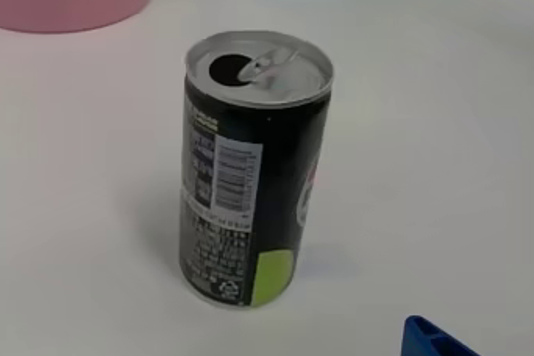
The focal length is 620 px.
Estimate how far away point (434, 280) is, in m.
0.272
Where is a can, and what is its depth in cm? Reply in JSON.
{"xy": [252, 124], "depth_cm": 20.2}
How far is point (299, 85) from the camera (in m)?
0.210
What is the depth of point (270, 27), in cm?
47.3
